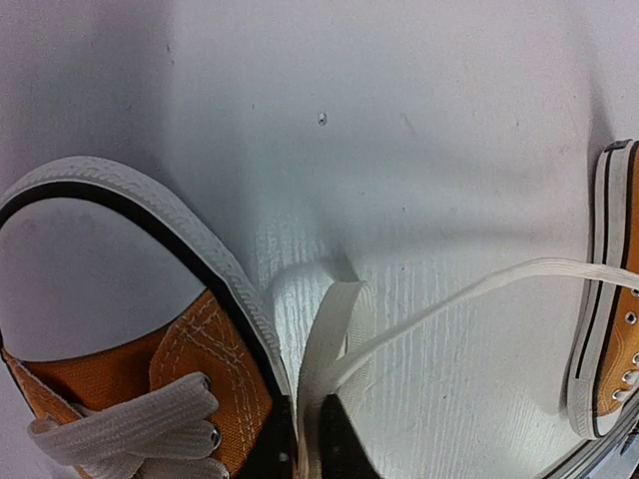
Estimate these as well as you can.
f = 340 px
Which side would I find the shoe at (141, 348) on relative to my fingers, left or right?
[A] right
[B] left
[B] left
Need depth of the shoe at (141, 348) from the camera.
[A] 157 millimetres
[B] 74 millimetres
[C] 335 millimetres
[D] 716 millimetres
[B] 74 millimetres
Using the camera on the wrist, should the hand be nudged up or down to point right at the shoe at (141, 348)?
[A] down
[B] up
[B] up
